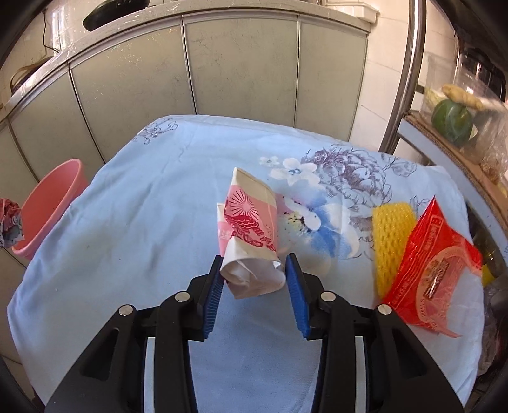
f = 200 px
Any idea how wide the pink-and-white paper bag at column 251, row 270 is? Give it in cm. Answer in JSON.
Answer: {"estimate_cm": 4.0}
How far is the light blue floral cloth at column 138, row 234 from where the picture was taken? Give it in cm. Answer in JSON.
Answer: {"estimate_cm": 15.9}
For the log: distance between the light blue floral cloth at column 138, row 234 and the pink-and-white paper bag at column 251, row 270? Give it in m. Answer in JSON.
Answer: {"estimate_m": 0.118}
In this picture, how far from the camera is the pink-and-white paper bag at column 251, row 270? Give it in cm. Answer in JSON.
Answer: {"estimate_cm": 11.0}
